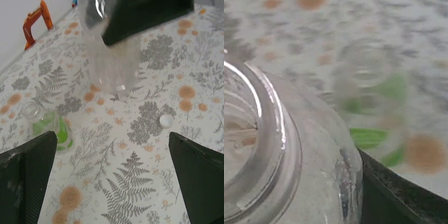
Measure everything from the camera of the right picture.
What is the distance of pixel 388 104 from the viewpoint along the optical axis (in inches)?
13.23

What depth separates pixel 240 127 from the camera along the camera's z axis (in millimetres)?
105

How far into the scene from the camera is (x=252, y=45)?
21.20 inches

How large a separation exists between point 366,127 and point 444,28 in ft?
0.748

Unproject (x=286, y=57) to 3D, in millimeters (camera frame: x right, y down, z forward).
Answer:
(-62, -69, 523)

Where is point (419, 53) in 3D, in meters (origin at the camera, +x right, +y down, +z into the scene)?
(0.093, -0.067, 0.505)

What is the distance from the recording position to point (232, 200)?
0.088 meters

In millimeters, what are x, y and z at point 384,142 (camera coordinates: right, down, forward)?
(38, 25, 365)

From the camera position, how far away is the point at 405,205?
0.095 m

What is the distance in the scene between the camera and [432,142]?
0.447 metres

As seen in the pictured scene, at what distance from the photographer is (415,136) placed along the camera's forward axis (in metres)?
0.452

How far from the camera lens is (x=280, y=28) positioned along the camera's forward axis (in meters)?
0.549

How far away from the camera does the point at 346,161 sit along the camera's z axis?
0.122 m

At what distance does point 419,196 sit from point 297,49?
442mm

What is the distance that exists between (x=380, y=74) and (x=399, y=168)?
147 millimetres

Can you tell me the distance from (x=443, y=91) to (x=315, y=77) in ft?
0.460
